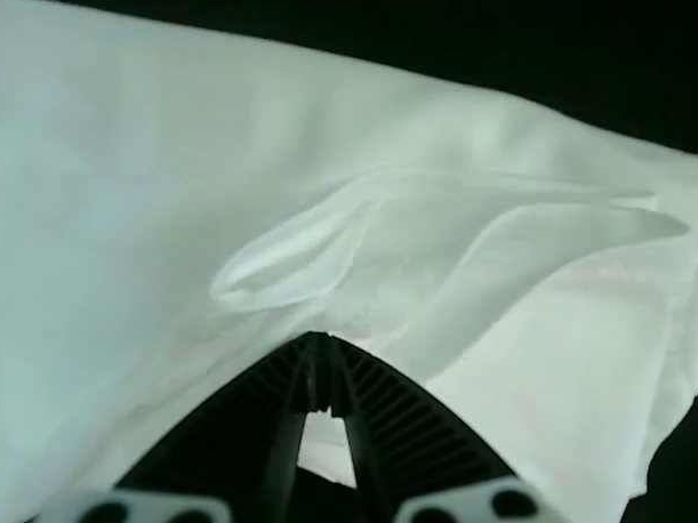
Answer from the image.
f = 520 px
(1) The spot at (408, 78) — depth?
Options: 13.6 centimetres | 8.0 centimetres
Solution: 13.6 centimetres
(2) The spot at (99, 234) — depth?
Options: 24.7 centimetres | 7.9 centimetres | 14.0 centimetres | 43.6 centimetres
Solution: 14.0 centimetres
(3) The white shirt at (364, 186) — depth?
Options: 6.8 centimetres | 3.2 centimetres | 14.2 centimetres
Solution: 14.2 centimetres
(4) The spot at (238, 472) — depth?
Options: 8.9 centimetres | 5.1 centimetres
Solution: 8.9 centimetres
(5) The spot at (134, 372) — depth?
Options: 6.2 centimetres | 9.6 centimetres | 14.9 centimetres | 23.1 centimetres
Solution: 14.9 centimetres
(6) The spot at (175, 131) — depth?
Options: 7.0 centimetres | 25.8 centimetres | 13.5 centimetres
Solution: 13.5 centimetres
